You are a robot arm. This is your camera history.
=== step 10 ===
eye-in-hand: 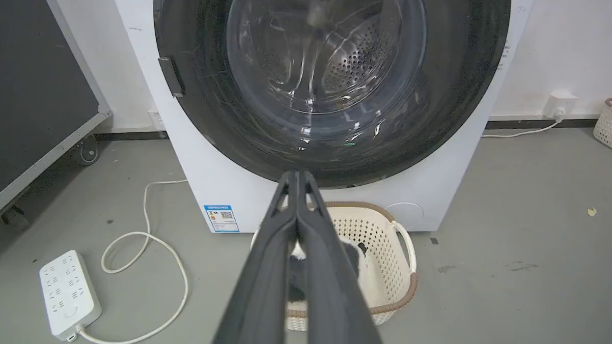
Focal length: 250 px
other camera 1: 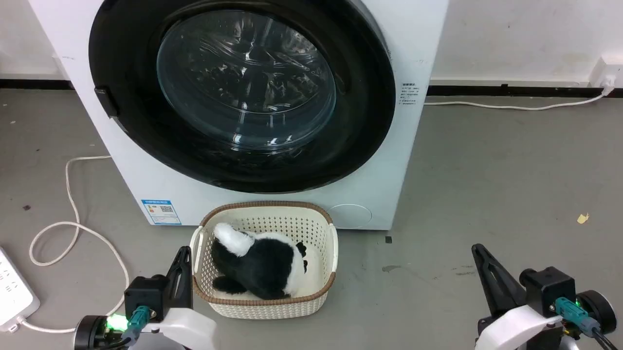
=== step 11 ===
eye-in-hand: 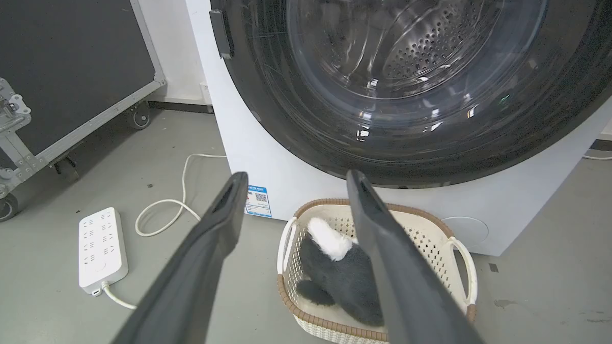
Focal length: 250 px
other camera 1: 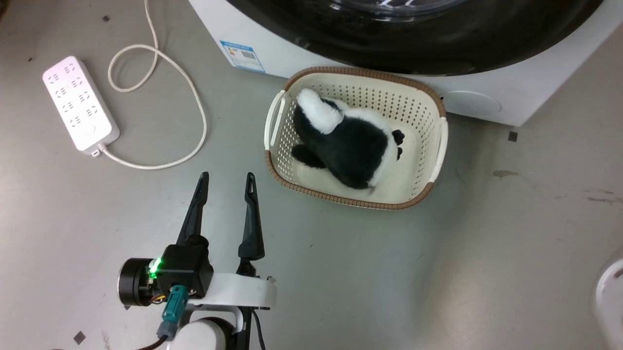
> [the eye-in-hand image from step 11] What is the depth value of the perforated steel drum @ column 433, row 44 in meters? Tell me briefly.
Approximately 0.341 m.
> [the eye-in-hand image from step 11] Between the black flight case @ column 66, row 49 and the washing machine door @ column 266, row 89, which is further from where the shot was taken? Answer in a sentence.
It would be the black flight case.
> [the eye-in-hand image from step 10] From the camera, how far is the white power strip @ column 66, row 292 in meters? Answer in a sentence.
I'd estimate 0.571 m.
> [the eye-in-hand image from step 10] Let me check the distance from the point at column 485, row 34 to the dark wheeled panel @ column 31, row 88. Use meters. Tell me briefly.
About 1.193 m, straight-line.
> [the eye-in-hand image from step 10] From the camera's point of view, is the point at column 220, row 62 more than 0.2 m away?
Yes
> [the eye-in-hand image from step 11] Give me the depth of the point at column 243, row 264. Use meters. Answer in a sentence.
It's roughly 0.577 m from the lens.
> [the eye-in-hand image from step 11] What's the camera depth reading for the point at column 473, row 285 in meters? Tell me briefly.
About 0.358 m.
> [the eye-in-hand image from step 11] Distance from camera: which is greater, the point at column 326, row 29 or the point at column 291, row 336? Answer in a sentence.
It's the point at column 291, row 336.
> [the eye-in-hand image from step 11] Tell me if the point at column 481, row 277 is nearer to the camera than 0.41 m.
No
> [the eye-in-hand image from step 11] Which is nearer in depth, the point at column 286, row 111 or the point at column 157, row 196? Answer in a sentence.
The point at column 286, row 111 is nearer the lens.
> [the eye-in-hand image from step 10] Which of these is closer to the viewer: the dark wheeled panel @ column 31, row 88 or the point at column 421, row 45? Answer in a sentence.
The point at column 421, row 45 sits closer.
